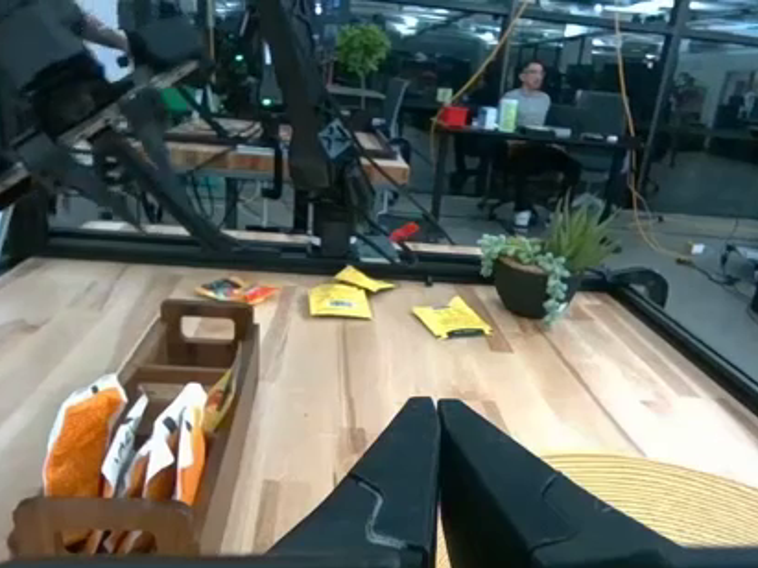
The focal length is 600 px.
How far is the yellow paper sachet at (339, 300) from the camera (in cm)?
65.1
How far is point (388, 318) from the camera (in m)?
0.638
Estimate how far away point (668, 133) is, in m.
4.476
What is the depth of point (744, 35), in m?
4.163
